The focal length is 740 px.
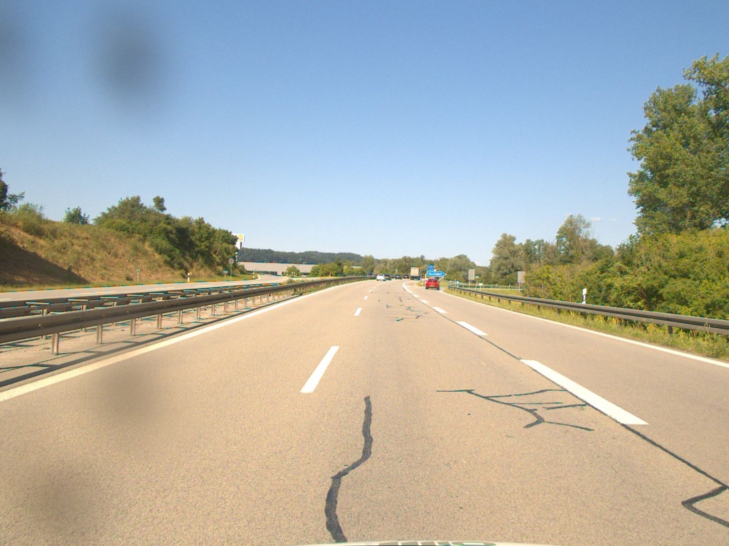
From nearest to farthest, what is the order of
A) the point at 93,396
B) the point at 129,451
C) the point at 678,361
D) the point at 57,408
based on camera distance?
1. the point at 129,451
2. the point at 57,408
3. the point at 93,396
4. the point at 678,361

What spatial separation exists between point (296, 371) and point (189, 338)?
6.10 meters

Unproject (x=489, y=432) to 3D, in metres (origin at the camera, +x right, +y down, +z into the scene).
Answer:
(1.25, 1.51, 7.29)

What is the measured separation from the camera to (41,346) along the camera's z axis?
14.3m

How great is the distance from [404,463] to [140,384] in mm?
5273

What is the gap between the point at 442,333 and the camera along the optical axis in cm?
1993

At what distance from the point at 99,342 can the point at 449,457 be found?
1068cm

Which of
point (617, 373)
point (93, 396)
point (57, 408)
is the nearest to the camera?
point (57, 408)

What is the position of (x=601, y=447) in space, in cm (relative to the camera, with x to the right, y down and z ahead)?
(218, 153, 671)

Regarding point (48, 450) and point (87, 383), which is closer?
point (48, 450)

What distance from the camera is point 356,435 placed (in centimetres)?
710

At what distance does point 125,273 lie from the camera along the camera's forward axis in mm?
68921

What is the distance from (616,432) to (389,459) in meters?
2.55

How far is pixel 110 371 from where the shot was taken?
11.4 m

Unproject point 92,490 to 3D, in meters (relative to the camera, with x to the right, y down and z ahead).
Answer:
(-1.92, 1.46, 5.29)

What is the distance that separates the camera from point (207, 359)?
13058mm

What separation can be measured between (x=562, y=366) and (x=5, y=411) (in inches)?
339

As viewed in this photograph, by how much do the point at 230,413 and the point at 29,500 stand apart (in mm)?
3162

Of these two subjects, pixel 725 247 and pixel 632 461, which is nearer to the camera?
pixel 632 461

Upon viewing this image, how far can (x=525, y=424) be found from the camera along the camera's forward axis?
25.0 feet

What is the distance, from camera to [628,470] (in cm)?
584

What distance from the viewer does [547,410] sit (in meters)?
8.57

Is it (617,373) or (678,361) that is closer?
(617,373)
